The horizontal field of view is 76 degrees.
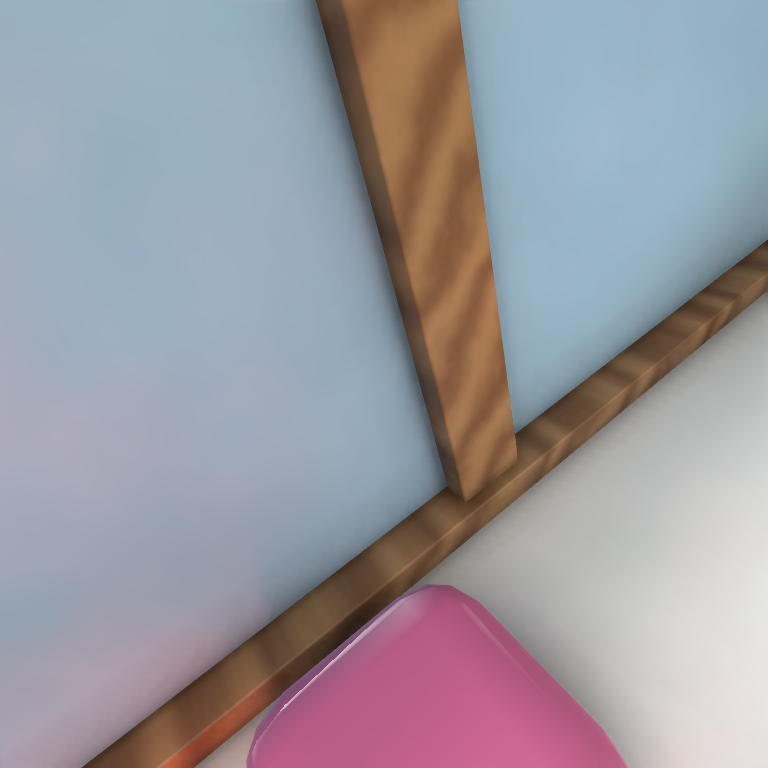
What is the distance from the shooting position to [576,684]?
0.800 ft

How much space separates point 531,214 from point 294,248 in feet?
0.476

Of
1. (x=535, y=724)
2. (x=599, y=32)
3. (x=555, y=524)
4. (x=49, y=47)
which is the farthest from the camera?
(x=555, y=524)

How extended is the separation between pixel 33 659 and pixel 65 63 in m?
0.233

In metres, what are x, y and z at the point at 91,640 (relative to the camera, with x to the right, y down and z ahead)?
(-0.135, 0.118, 0.226)

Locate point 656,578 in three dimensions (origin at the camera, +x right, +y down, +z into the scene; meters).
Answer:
(0.152, 0.108, 0.273)

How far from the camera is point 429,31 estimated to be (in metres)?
0.184

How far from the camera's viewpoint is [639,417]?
14.38 inches

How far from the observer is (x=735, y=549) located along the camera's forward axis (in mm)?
275

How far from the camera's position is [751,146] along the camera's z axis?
15.03 inches

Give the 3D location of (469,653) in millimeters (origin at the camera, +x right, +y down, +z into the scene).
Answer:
(32, 101, 184)

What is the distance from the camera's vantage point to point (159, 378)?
19.6 centimetres

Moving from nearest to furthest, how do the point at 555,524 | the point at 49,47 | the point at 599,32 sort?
the point at 49,47 < the point at 599,32 < the point at 555,524

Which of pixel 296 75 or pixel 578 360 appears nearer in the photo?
pixel 296 75

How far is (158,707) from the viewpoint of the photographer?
26.6cm

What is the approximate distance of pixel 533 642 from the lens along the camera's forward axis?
0.264 meters

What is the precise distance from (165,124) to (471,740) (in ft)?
0.750

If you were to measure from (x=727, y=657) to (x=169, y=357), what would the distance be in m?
0.292

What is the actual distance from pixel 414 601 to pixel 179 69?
217 millimetres

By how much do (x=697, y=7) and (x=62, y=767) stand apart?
0.538 metres

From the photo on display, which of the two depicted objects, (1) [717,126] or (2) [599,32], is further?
(1) [717,126]

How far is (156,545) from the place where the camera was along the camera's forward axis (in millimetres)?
226

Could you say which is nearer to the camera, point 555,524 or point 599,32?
point 599,32
